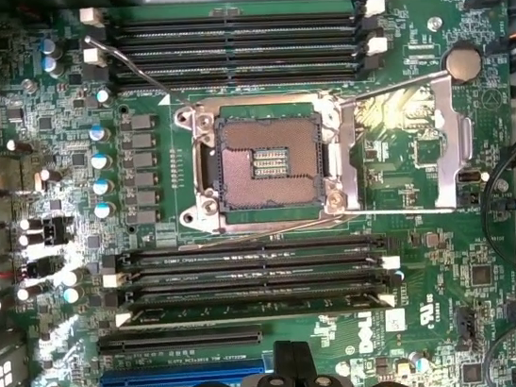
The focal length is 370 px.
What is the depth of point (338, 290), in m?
0.209
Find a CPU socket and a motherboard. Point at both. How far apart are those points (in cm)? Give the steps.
CPU socket: at (270, 162), depth ≈ 20.9 cm
Motherboard: at (220, 215), depth ≈ 20.9 cm
Difference in the image plane ≈ 4.1 cm
Depth difference = 20.9 − 20.9 = 0.0 cm
Straight-line distance = √(difference in the image plane² + depth difference²) = √(4.1² + 0.0²) = 4.1 cm
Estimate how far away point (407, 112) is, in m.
0.213
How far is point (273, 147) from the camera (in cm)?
20.8
